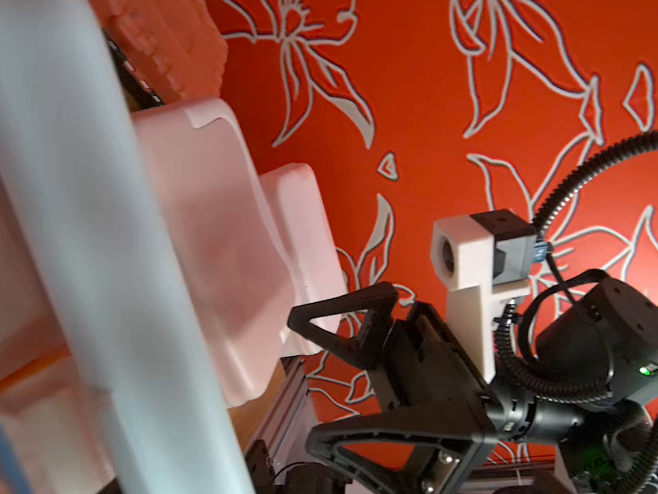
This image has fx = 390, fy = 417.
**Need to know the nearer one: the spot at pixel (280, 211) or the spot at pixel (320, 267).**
the spot at pixel (280, 211)

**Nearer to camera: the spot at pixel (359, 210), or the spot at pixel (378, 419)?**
the spot at pixel (378, 419)

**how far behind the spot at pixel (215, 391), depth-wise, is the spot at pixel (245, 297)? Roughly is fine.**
approx. 20 centimeters

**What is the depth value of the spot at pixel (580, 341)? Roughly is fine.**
approx. 23 centimeters

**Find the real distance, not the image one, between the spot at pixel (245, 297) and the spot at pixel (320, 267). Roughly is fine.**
approx. 20 centimeters

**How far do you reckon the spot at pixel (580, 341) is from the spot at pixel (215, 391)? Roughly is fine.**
approx. 23 centimeters

